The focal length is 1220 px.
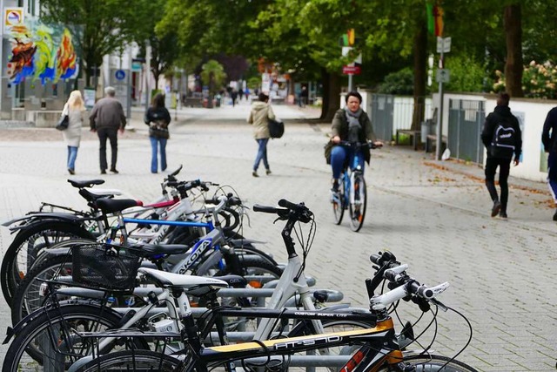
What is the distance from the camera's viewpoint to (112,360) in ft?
14.5

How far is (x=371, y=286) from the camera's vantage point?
14.9 ft

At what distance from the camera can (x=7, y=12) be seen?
1832 inches

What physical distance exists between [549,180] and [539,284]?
18.3 feet

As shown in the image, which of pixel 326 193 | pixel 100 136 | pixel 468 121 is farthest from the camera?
pixel 468 121

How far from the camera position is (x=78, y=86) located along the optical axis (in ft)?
164

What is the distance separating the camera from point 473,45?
4269 cm

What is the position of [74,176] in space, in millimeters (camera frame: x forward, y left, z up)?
(22500, 3752, 176)

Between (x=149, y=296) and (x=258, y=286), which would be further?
(x=258, y=286)

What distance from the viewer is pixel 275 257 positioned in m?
12.0

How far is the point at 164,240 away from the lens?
806cm

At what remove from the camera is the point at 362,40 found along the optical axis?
36.4 metres

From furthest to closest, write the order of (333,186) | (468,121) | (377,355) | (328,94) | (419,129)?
(328,94)
(419,129)
(468,121)
(333,186)
(377,355)

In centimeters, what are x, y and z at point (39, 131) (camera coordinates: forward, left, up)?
(4059, 792, 182)

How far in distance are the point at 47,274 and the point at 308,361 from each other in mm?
2163

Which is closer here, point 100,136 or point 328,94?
point 100,136

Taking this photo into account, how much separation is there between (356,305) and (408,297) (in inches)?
189

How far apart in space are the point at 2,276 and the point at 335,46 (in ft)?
121

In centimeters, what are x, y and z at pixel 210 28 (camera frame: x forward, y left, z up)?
(5250, 293, 676)

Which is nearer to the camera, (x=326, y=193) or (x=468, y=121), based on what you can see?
(x=326, y=193)

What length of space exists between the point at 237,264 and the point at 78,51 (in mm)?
44353

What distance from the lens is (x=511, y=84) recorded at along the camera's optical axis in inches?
1028

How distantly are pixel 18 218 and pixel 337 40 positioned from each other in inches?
1382
